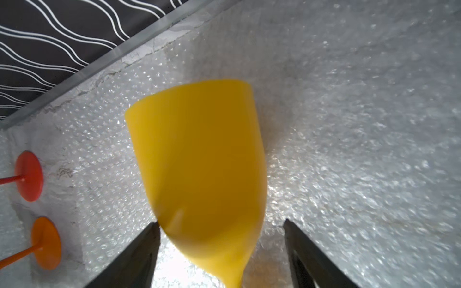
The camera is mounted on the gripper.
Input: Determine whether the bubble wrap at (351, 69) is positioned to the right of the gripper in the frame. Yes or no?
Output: yes
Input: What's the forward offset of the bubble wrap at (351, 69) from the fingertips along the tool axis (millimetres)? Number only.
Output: 66
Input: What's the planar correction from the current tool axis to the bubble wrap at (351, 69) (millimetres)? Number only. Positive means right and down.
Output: [91, -79]
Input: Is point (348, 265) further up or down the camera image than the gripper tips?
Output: down
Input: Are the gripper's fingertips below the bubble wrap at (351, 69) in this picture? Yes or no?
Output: yes
